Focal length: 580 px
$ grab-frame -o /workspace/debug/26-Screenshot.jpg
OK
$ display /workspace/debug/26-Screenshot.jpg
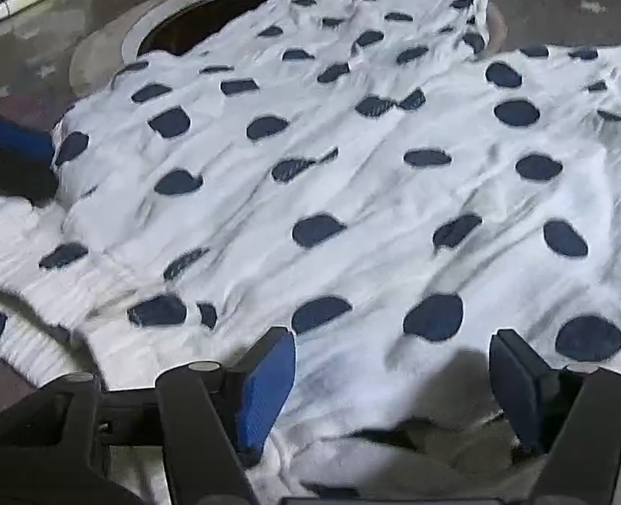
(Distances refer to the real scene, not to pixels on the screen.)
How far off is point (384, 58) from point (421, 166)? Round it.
I get 11 centimeters.
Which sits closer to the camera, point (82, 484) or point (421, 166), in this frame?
Point (82, 484) is the nearer one.
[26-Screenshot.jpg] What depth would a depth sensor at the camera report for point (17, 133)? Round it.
Depth: 24 centimeters.
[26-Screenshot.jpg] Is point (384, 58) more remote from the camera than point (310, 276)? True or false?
true
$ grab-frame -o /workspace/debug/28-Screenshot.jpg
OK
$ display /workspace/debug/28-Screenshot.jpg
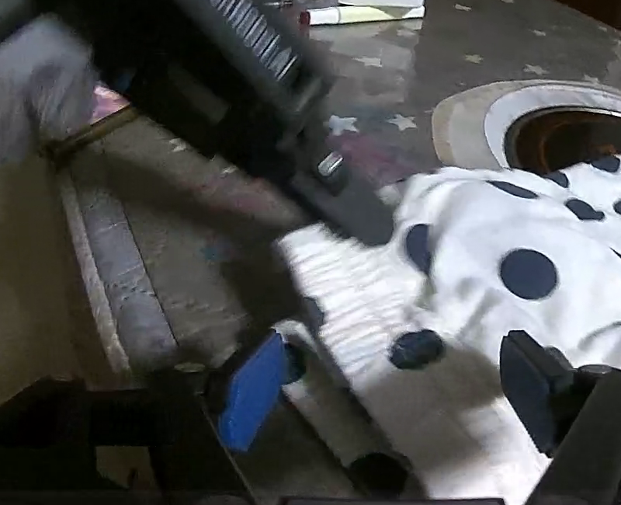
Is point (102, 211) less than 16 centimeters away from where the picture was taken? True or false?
false
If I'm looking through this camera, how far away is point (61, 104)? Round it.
The depth is 15 centimeters.
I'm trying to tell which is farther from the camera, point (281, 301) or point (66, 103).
That's point (281, 301).
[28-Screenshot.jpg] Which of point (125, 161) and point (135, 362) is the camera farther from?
Point (125, 161) is farther.
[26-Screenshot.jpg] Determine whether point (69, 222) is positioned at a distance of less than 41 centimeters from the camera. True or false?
true
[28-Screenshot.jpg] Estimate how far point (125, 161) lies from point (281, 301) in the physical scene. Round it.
The distance is about 14 centimeters.
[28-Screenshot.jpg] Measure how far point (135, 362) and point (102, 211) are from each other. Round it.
It comes to 10 centimeters.
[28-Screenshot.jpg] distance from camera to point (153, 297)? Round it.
About 23 centimeters.
